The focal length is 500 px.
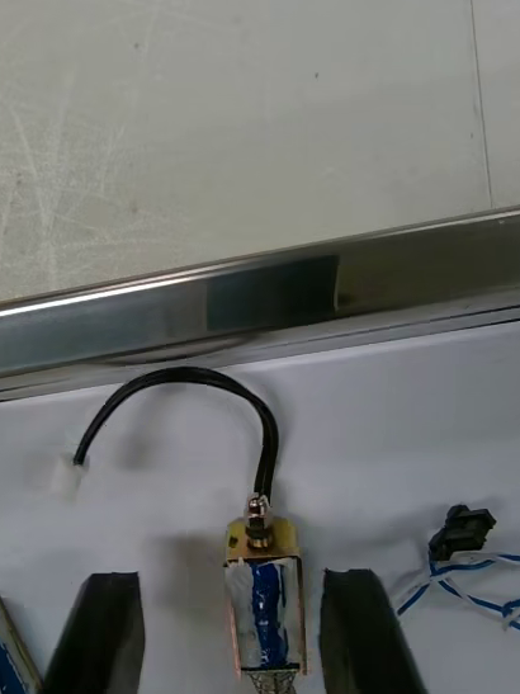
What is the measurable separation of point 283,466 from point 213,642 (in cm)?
4.9

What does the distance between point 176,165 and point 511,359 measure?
0.08m

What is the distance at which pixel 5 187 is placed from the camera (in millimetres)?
107

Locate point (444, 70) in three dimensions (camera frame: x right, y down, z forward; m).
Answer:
(0.038, -0.056, 0.103)

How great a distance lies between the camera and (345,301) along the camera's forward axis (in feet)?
0.27

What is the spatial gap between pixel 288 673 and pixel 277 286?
8.4cm

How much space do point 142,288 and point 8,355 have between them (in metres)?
0.03

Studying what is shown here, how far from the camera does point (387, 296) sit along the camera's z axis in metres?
0.08

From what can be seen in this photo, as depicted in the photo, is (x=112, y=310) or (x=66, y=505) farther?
(x=66, y=505)

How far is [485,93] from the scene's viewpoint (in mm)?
104

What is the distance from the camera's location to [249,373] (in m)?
0.11

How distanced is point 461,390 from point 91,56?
10.7 centimetres

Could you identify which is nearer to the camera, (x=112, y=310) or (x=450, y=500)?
(x=112, y=310)

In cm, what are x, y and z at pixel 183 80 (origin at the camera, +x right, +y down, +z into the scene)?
(-1.6, -5.6, 10.4)

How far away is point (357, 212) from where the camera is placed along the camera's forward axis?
10.7cm

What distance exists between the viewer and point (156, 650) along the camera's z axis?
4.76 inches

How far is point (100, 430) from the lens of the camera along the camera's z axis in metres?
0.11

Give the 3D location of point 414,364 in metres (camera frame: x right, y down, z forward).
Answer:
(0.034, 0.004, 0.111)

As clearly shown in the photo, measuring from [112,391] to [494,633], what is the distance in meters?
0.11

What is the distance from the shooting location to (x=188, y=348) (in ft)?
0.28
